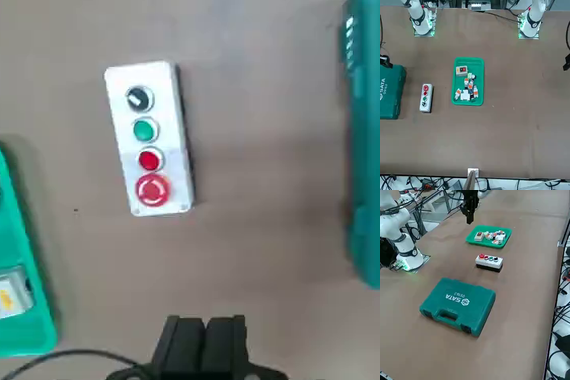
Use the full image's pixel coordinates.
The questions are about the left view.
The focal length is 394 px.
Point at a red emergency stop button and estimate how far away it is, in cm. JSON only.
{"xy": [149, 191], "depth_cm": 44.1}
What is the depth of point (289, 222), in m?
0.535
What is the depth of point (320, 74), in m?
0.468
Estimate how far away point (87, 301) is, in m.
0.595
